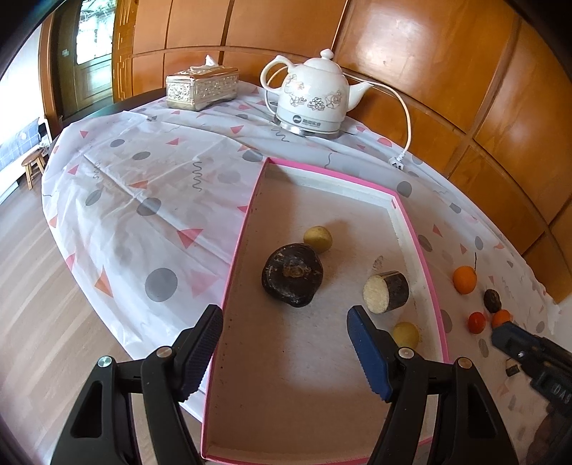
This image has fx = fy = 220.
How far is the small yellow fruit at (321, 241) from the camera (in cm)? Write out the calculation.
True size ≈ 2.7 cm
Endpoints: (307, 229), (330, 248)
Apparent size = √((330 - 307)² + (248 - 229)²) = 30 px
Distance from the camera = focal length × true size / apparent size = 220 × 2.7 / 30 = 19.8 cm
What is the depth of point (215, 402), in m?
0.114
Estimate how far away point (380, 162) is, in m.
0.341
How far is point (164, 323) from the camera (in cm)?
14.6
